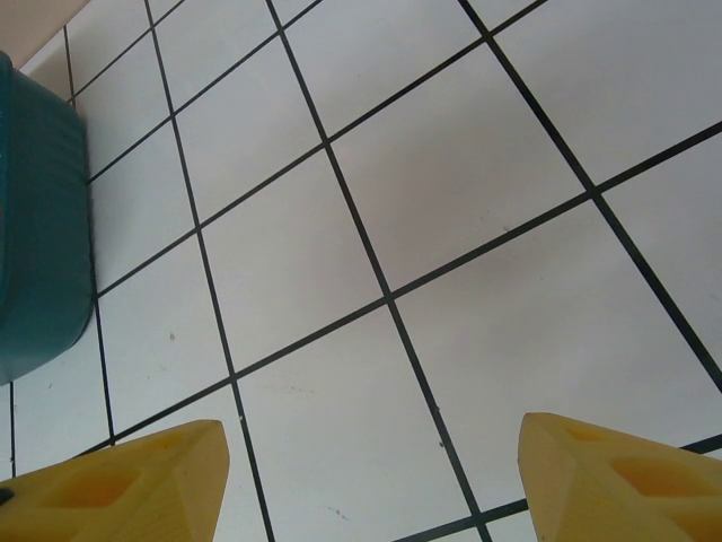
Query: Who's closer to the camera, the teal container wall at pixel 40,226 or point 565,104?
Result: point 565,104
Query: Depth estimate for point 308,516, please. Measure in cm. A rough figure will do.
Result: about 21 cm
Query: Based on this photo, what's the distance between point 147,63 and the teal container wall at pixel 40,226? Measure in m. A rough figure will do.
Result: about 0.16 m
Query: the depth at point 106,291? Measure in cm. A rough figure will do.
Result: about 31 cm
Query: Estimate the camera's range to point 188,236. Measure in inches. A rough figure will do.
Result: about 11 in
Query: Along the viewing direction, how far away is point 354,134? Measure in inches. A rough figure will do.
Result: about 10 in
